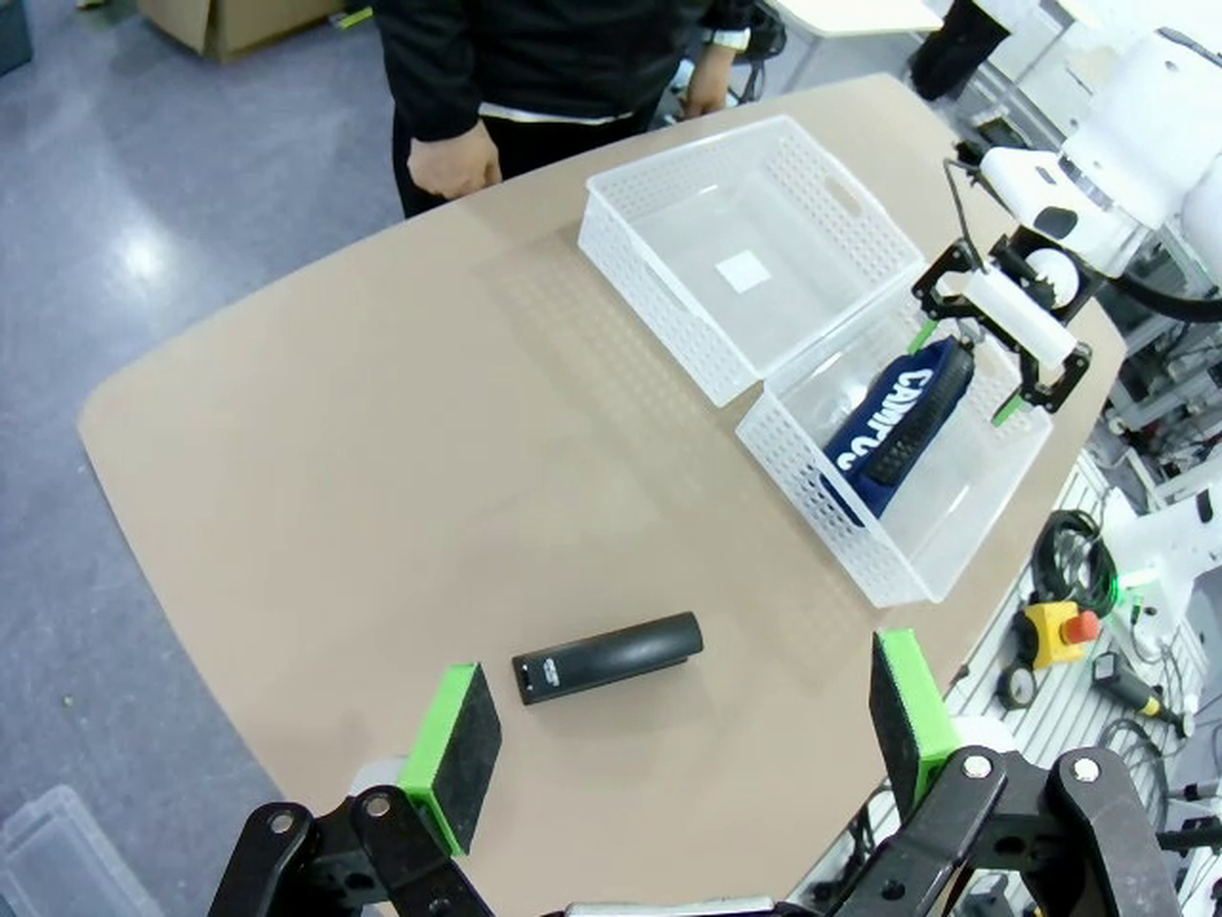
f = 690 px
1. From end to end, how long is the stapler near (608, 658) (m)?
Approximately 0.12 metres
